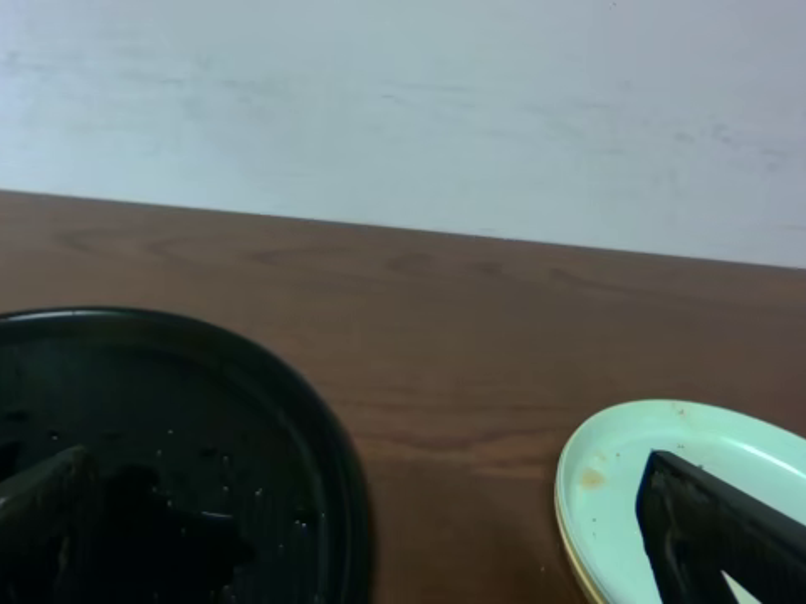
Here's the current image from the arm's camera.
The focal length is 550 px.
Query: Determine if the end effector, advanced 100 mm along its pointing direction, would still be short of the top plate at (x=758, y=455). Answer yes or no.
Result: yes
Query: So is the top plate at (x=758, y=455) left of the fingers, or right of them?
Result: right
